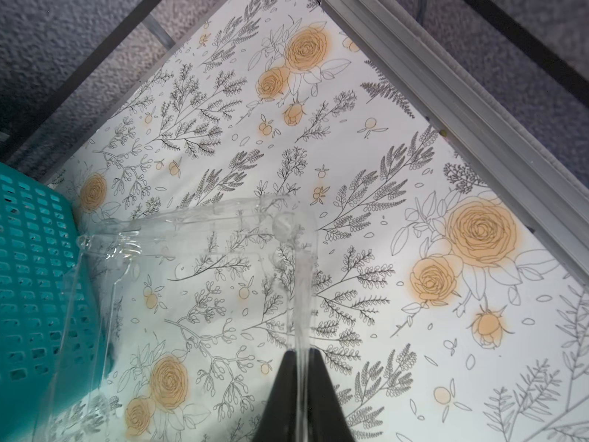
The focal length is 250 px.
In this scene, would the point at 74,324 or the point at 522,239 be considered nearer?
the point at 522,239

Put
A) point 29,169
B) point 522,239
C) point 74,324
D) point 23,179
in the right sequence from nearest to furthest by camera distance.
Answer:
point 522,239, point 74,324, point 23,179, point 29,169

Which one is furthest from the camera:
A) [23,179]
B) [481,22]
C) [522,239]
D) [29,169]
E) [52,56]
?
[29,169]

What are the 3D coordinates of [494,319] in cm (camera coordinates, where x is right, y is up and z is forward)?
(12.2, -5.6, 14.9)

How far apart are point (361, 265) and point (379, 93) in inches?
4.91

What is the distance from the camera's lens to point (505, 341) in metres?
0.14

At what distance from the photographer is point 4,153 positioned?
0.30 meters

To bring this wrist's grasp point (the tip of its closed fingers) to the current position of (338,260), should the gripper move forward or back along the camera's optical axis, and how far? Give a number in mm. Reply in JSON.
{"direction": "forward", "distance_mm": 88}

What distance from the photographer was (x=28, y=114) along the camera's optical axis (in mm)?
283

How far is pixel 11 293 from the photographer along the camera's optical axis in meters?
0.18

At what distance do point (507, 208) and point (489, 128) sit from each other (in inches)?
2.09

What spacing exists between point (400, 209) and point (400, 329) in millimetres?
76

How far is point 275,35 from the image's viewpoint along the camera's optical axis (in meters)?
0.23

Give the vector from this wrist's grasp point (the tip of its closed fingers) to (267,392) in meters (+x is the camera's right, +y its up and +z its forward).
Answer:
(-0.022, -0.067, 0.088)

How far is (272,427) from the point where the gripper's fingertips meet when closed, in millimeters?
34

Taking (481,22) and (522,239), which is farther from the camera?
(481,22)

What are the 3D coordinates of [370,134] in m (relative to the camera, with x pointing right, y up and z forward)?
(0.059, 0.062, 0.191)

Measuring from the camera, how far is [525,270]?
148mm

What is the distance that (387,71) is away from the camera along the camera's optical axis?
0.641ft

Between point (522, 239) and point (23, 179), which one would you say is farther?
point (23, 179)

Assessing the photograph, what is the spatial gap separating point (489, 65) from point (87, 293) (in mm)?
395

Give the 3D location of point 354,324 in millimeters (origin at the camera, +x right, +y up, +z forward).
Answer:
(42, -67, 172)

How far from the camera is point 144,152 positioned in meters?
0.26

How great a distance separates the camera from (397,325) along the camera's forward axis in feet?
0.54

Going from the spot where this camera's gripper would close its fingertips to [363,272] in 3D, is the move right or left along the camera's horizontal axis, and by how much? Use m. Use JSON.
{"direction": "right", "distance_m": 0.048}

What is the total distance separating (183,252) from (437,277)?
0.670 ft

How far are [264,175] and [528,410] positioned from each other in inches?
8.73
